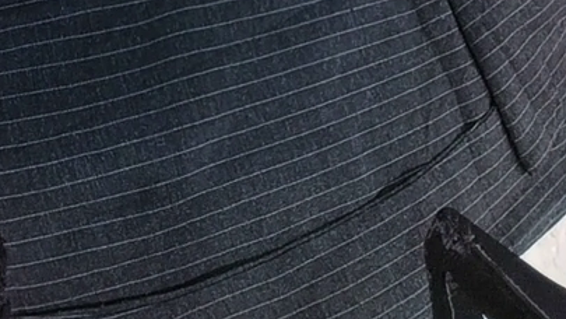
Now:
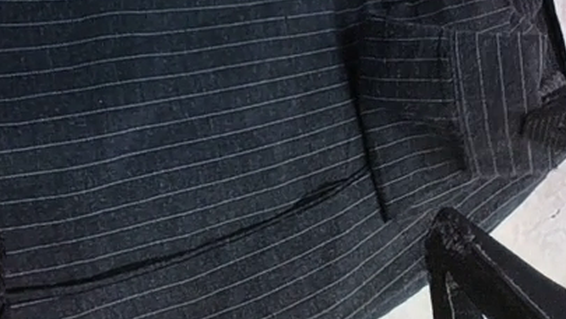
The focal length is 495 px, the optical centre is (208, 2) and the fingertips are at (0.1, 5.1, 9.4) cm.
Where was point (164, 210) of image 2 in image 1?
[248, 214]
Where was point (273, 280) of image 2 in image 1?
[359, 270]
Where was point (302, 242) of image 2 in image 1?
[386, 230]
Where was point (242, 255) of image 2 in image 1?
[327, 248]
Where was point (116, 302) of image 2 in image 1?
[209, 304]
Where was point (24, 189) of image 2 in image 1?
[113, 210]
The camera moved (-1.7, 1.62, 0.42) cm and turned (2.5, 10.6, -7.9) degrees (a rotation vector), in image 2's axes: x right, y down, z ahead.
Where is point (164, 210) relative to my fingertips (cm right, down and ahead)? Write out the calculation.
Same point in image 1: (248, 214)
Lens distortion: too large to triangulate
Depth: about 22.6 cm
Right of the camera: about -2.1 cm
Down from the camera: about 10.1 cm
Offset = (right, down, depth) - fingertips = (-2.1, 10.1, 22.6) - (0.1, 5.1, 9.4) = (-2.2, 5.0, 13.2) cm
Between the fingers? no
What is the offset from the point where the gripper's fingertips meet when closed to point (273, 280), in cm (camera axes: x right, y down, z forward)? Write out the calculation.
Same point in image 1: (359, 270)
Lens distortion: too large to triangulate
Depth: about 23.3 cm
Right of the camera: about 3.5 cm
Down from the camera: about 14.8 cm
Offset = (right, down, depth) - fingertips = (3.5, 14.8, 23.3) - (0.1, 5.1, 9.4) = (3.4, 9.7, 13.9) cm
Between the fingers? no
